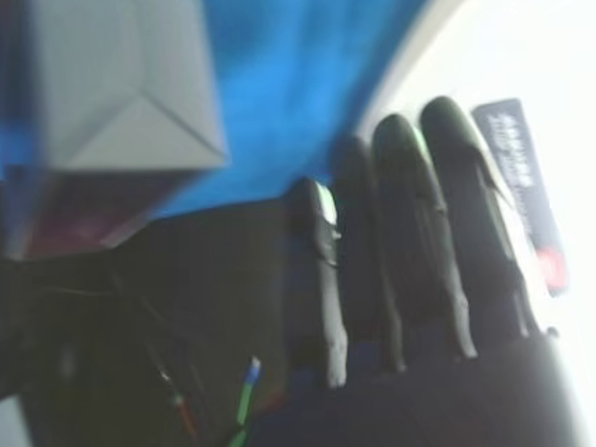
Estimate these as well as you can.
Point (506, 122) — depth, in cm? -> 25.6 cm.
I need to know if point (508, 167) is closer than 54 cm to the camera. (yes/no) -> Yes.
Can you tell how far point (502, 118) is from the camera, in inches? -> 10.1 in.
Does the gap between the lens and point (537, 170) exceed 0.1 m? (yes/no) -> Yes.
